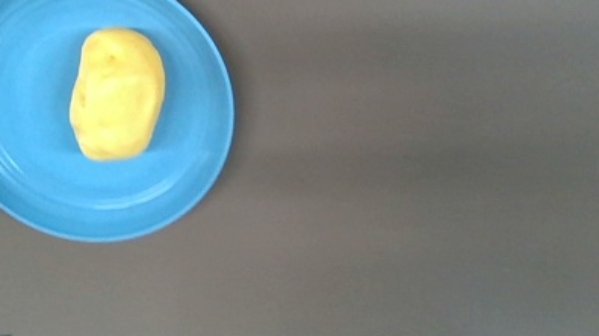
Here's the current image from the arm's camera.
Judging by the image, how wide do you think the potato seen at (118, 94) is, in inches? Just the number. 2.2
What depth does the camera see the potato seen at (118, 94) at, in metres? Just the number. 0.370
